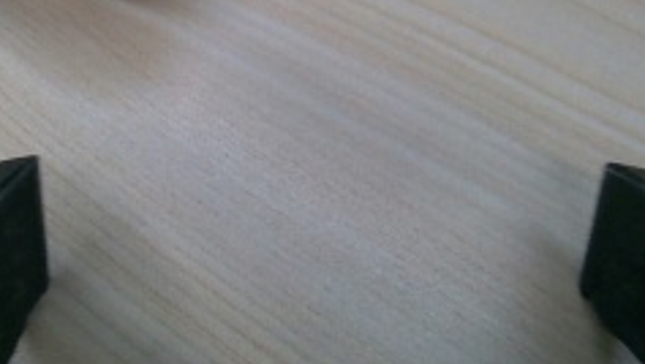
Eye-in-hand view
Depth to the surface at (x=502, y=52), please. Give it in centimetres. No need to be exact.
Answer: 12
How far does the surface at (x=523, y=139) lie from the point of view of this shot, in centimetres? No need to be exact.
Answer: 12
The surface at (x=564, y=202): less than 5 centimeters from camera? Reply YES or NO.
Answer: NO.
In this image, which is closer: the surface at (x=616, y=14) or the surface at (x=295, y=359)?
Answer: surface at (x=295, y=359)
